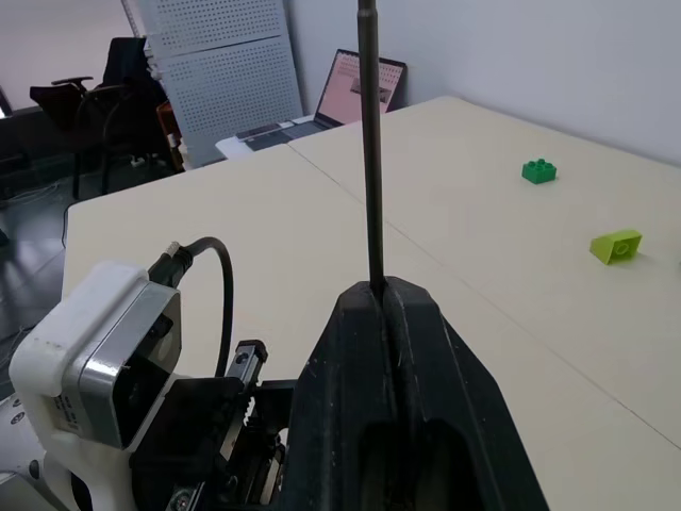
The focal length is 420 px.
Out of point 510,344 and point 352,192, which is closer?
point 510,344

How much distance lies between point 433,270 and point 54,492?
0.370m

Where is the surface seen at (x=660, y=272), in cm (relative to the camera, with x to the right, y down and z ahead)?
(31.9, 1.4, 40.2)

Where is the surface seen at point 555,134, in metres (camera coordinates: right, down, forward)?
(0.368, -0.203, 0.684)

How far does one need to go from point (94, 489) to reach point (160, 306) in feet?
0.221

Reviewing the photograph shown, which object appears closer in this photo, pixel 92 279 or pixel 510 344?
pixel 92 279

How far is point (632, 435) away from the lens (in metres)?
0.282

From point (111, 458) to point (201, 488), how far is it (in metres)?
0.032

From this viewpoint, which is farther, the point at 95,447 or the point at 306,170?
the point at 306,170

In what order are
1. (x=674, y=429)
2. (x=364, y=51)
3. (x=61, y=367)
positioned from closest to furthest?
1. (x=364, y=51)
2. (x=61, y=367)
3. (x=674, y=429)

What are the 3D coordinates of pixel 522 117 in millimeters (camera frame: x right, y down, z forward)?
(369, -272, 805)

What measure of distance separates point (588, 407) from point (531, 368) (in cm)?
4.7

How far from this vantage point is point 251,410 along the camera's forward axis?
190 mm

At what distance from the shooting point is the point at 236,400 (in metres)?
0.169

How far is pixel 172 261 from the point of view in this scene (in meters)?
0.168

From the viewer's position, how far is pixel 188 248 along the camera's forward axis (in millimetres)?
181

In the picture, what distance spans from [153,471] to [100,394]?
47mm

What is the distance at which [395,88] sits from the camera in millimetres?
1160

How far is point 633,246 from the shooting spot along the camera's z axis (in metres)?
0.415

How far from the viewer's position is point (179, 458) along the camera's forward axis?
14.2cm

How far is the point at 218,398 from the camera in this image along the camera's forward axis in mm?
166

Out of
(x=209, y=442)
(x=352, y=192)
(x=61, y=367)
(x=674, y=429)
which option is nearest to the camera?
(x=61, y=367)
